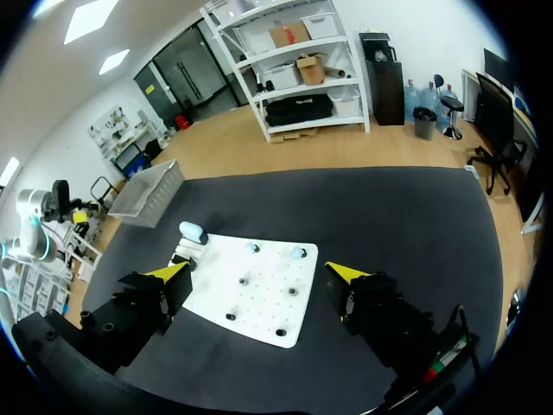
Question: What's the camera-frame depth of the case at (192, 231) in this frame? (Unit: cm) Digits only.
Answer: 33

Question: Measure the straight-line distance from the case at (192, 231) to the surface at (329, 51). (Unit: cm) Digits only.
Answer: 201

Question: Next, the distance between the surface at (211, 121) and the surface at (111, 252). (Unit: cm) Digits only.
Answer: 385

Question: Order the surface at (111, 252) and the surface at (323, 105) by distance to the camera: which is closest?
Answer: surface at (111, 252)

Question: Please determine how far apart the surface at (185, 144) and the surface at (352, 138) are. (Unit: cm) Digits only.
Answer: 310

